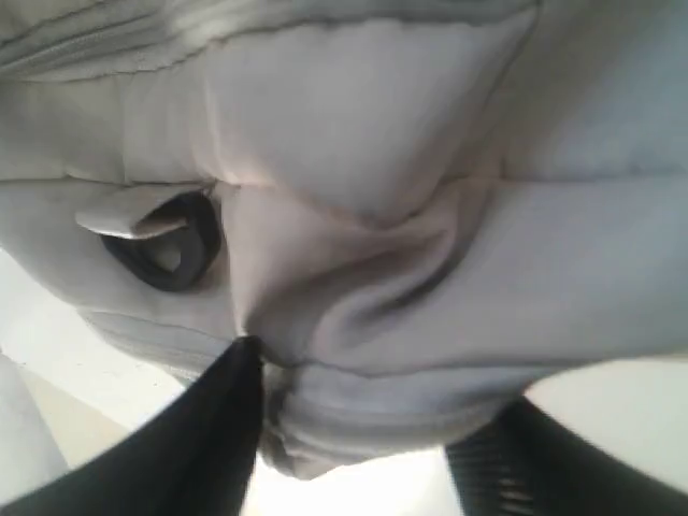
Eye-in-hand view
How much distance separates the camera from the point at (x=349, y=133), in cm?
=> Approximately 10.0 centimeters.
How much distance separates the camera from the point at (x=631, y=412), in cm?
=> Approximately 27.3 centimeters.
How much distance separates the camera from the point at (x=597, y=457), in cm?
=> Approximately 7.2 centimeters.
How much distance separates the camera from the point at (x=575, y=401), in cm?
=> Approximately 28.8 centimeters.
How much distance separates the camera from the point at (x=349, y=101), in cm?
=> Approximately 10.0 centimeters.
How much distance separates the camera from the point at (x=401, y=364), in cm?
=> Approximately 9.4 centimeters.
